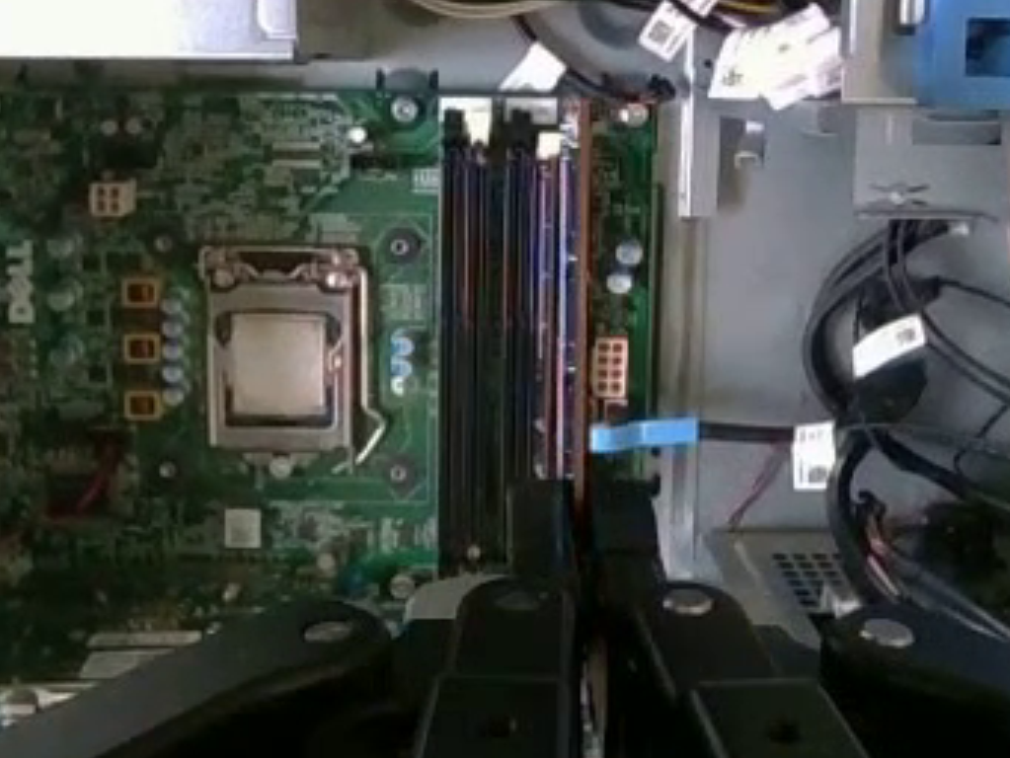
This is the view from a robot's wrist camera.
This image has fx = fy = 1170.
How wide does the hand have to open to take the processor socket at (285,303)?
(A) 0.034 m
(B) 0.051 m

B

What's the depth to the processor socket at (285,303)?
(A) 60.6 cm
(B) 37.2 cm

B

